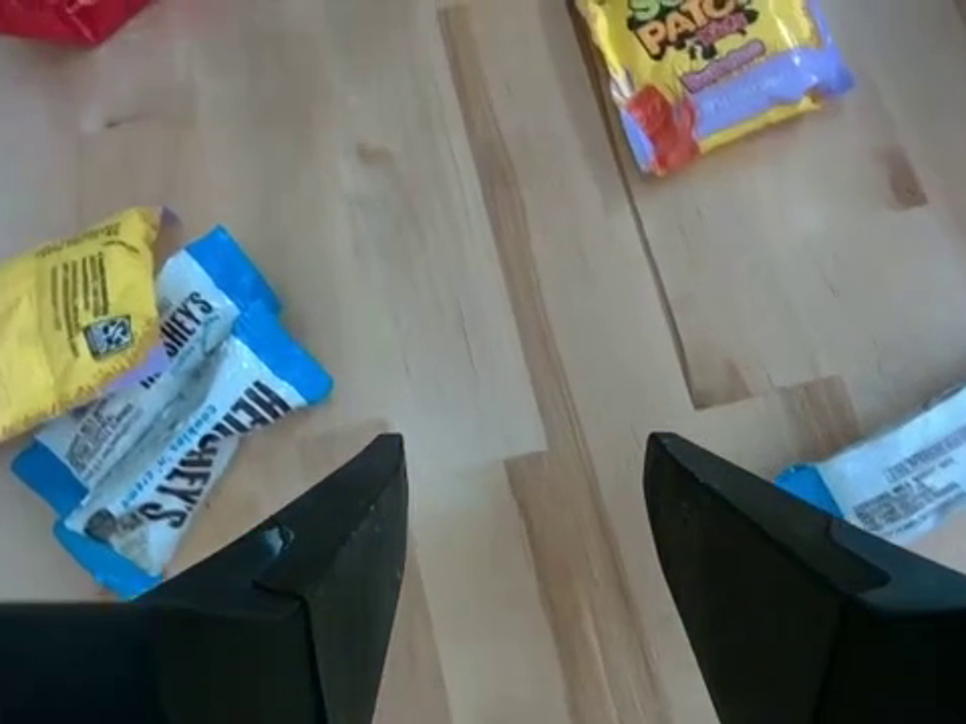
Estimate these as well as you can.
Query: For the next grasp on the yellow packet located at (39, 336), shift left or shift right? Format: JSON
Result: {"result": "left"}
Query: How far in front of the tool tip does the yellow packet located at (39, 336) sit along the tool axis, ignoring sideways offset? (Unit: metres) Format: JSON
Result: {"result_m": 0.070}
